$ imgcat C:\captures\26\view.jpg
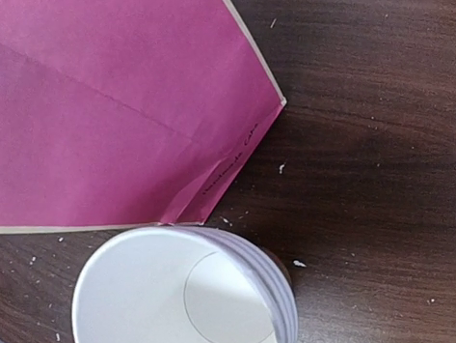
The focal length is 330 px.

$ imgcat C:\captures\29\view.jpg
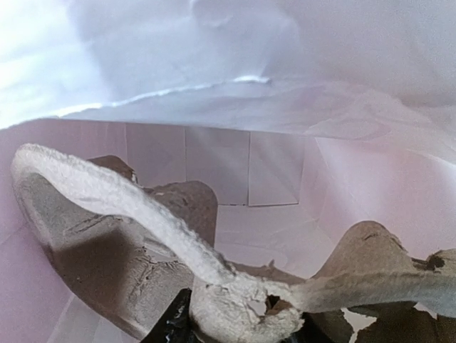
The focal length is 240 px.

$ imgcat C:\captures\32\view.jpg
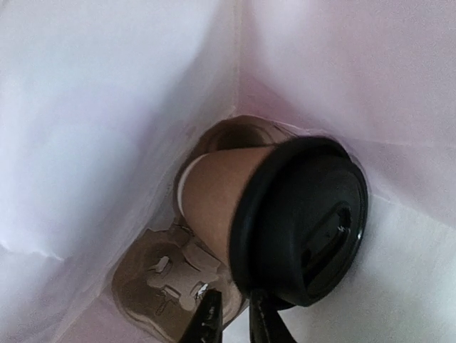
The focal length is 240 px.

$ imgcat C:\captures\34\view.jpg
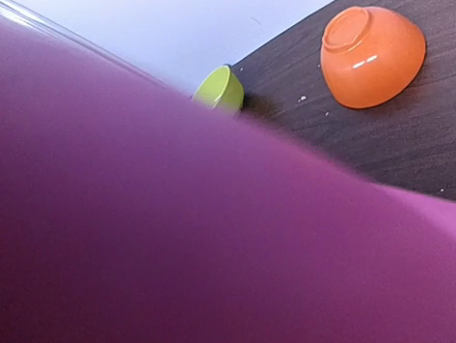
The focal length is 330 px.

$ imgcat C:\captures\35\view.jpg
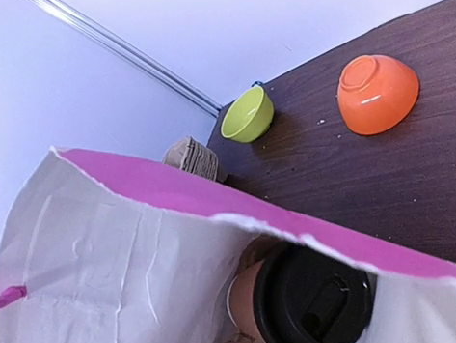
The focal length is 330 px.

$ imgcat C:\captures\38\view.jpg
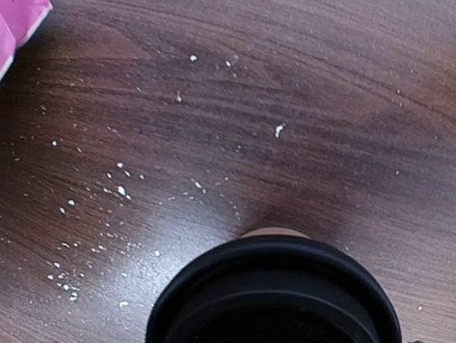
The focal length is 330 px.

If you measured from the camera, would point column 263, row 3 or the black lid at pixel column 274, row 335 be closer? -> the black lid at pixel column 274, row 335
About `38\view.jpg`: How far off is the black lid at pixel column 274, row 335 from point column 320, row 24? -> 16.9 cm
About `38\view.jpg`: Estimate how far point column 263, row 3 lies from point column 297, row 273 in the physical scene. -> 16.1 cm
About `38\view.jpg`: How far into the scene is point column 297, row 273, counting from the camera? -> 8.9 cm
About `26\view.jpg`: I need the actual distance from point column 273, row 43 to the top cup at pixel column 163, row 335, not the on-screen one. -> 22.4 cm
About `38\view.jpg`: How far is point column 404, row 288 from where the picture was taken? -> 17.4 cm
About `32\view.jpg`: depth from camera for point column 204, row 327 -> 6.5 cm
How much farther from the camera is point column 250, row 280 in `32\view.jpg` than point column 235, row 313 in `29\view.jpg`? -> 3.6 cm
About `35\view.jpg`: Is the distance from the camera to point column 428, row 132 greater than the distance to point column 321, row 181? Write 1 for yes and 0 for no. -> 0
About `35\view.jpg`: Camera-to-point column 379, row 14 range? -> 46.3 cm
